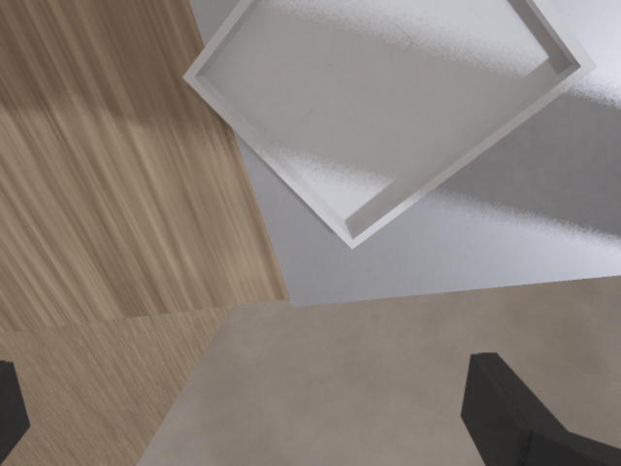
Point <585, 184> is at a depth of 0.202 m.
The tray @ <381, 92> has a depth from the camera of 0.198 m.
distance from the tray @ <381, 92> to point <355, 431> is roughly 0.367 m
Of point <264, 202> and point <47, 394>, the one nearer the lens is point <264, 202>.
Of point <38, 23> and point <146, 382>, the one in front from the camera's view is point <38, 23>.
